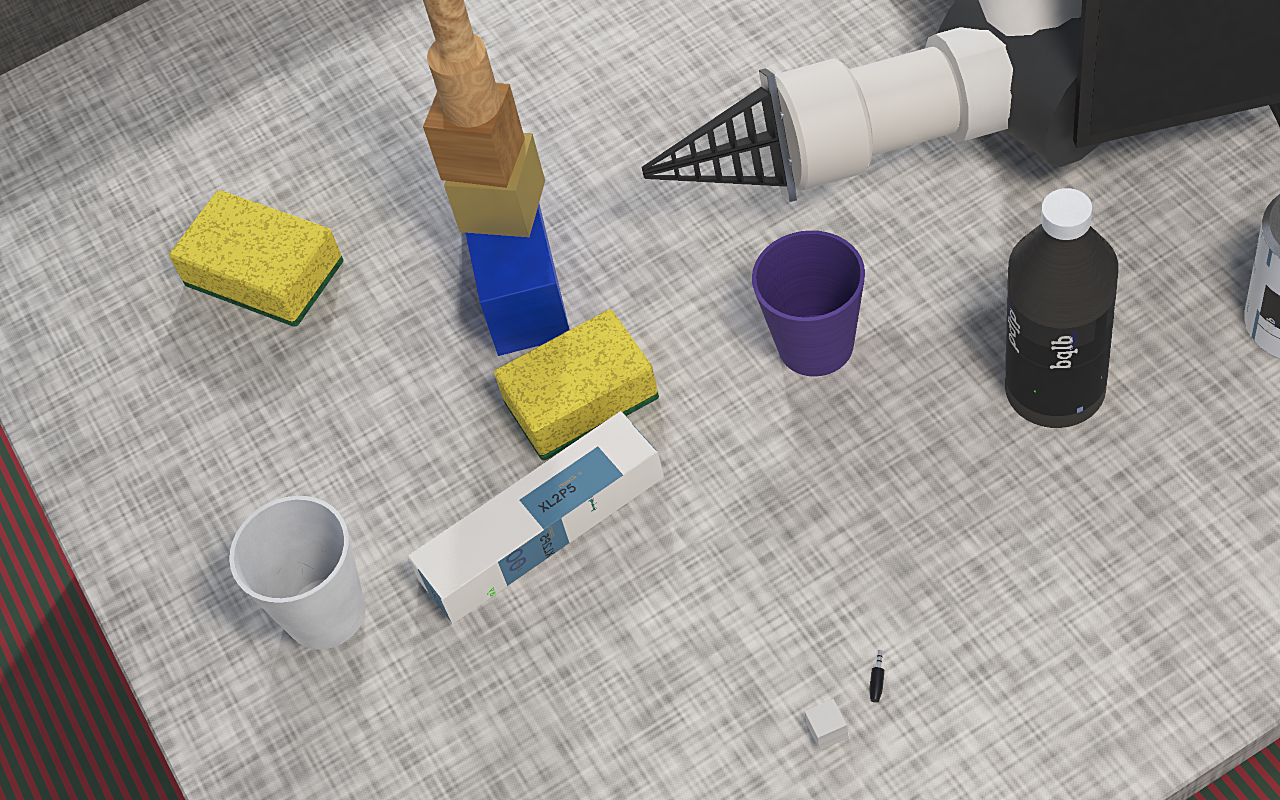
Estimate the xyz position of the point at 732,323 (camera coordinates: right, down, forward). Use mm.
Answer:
(67, -55, 1452)

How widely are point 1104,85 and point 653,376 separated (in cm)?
36.5

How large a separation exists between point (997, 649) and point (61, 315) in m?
0.756

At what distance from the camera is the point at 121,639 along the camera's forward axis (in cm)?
137.4

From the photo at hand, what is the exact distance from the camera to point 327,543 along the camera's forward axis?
1341 millimetres

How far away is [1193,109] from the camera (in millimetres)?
1394

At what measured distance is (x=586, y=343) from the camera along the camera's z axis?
140.9cm

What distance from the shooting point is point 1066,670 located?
1.268m

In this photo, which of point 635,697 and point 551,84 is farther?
point 551,84

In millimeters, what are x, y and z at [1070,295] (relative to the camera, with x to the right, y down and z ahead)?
(268, -65, 1249)

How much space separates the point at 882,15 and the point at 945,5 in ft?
0.165

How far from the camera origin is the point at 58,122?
1.658 metres

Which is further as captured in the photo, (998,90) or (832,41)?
(832,41)

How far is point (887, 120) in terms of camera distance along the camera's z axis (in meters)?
1.385

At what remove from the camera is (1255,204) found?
4.749 feet

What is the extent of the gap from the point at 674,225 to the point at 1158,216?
0.354m

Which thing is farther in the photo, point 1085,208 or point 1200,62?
point 1200,62
